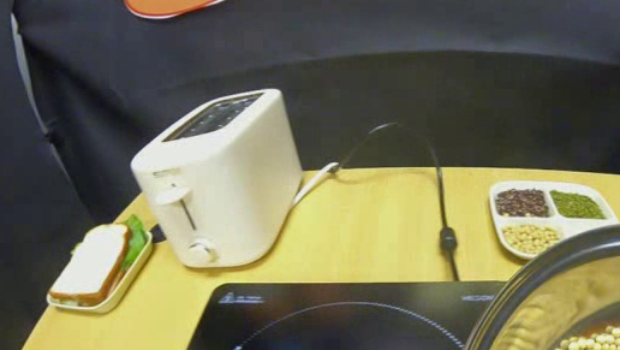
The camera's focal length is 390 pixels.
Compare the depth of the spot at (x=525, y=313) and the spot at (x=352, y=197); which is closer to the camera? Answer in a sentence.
That's the spot at (x=525, y=313).

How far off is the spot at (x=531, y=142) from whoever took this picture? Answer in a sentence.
It's roughly 0.541 m from the lens.

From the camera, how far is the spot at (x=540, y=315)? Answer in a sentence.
I'd say 0.148 m.

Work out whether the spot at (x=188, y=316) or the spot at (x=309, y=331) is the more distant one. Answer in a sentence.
I'd go with the spot at (x=188, y=316).

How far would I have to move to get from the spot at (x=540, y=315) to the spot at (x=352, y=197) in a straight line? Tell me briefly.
Roughly 0.357 m.

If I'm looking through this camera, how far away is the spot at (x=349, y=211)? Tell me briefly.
Depth: 0.474 m.

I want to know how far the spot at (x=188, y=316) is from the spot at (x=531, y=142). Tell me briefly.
roughly 0.558 m

